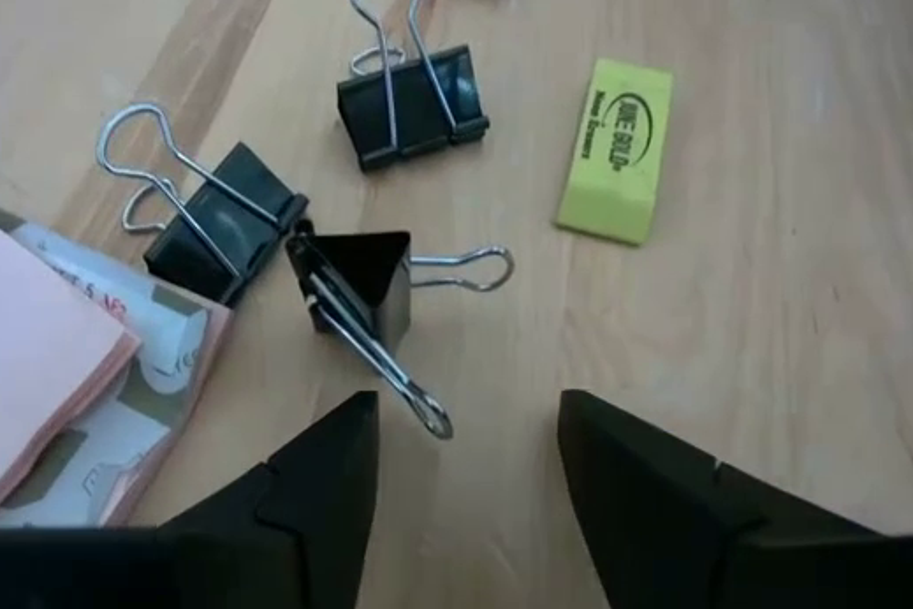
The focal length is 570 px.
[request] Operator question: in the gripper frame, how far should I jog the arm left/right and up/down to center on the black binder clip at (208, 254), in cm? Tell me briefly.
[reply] Shift 5.3 cm to the left and 2.6 cm up.
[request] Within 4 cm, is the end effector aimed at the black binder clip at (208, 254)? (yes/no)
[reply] no
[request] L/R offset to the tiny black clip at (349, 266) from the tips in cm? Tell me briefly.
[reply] Probably 2.1 cm to the left.
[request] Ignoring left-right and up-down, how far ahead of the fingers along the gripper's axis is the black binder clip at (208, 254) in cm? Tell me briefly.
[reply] Roughly 1.9 cm ahead of the tips.
